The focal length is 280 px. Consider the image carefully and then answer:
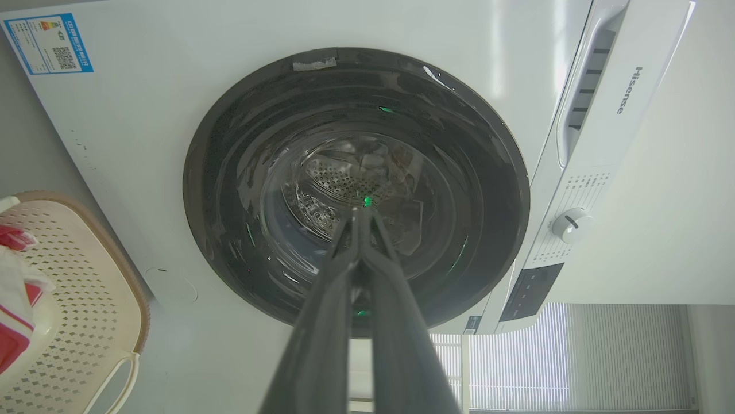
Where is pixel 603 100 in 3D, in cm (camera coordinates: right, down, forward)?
(30.0, -12.4, 34.9)

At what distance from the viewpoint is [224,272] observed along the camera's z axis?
0.461 meters

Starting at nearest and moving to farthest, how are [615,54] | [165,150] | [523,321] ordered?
[615,54] < [165,150] < [523,321]

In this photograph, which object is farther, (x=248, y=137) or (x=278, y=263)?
(x=278, y=263)

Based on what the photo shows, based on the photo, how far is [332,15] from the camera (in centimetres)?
31.8

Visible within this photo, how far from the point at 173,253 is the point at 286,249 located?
223 mm

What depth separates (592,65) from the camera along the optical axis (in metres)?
0.321

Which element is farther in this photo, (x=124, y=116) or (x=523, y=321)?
(x=523, y=321)

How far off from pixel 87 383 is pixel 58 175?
1.050 feet

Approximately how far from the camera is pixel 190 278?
544 millimetres

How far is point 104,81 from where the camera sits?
0.375 metres

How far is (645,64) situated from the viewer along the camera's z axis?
31.9 cm

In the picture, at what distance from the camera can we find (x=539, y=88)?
0.342 m

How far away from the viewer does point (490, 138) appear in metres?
0.346

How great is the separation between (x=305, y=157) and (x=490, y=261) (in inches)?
12.94

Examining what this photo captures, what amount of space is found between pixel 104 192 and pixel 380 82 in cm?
50.1

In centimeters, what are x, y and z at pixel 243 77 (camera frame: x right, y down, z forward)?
(-16.0, -15.5, 35.9)

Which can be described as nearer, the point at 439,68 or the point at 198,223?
the point at 439,68

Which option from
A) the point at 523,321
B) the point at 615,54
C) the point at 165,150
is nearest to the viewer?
the point at 615,54

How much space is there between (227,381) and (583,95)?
106.8 cm

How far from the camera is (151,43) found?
1.142 ft

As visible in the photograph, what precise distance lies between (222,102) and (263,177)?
114 millimetres

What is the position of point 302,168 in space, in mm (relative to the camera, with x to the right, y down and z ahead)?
(-101, -46, 441)
